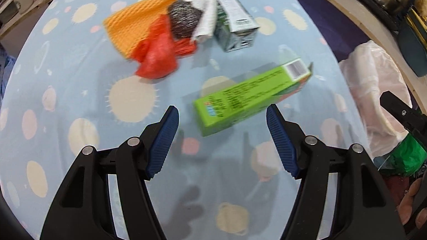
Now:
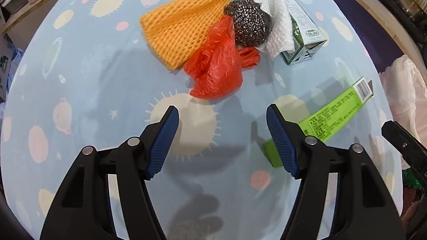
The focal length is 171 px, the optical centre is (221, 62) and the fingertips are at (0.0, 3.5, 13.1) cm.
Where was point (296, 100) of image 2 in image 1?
[228, 80]
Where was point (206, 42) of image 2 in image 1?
[148, 36]
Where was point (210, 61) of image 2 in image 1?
[148, 49]
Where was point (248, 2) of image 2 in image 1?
[182, 2]
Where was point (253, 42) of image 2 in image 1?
[187, 33]
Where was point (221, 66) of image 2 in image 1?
[155, 52]
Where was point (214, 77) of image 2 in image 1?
[150, 60]
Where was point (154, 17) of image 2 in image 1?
[113, 19]
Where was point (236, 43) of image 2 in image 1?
[171, 35]
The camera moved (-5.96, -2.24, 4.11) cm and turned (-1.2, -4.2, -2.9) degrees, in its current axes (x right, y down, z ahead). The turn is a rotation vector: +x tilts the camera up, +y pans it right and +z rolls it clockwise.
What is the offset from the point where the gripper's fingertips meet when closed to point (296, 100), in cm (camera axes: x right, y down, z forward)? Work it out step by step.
Same point in image 1: (228, 80)
Lens distortion: too large to triangulate
Depth by eye ≈ 17.5 cm
Right of the camera ≈ 8.4 cm
Down from the camera ≈ 4.3 cm
Offset = (right, down, depth) − fingertips = (8.4, 4.3, 17.5) − (0.0, 3.5, 13.1) = (8.4, 0.8, 4.4) cm
Is that point where the fingertips would close? no
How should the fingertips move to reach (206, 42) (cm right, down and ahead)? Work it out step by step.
Same point in image 1: (148, 36)
Lens distortion: too large to triangulate
Depth by eye ≈ 15.9 cm
Right of the camera = (x − centre x) × depth ÷ focal length = (206 − 221) × 15.9 ÷ 171 = -1.4 cm
Down from the camera = (y − centre y) × depth ÷ focal length = (42 − 62) × 15.9 ÷ 171 = -1.9 cm
Offset = (right, down, depth) − fingertips = (-1.4, -1.9, 15.9) − (0.0, 3.5, 13.1) = (-1.4, -5.4, 2.8) cm
Is that point where the fingertips would close? no
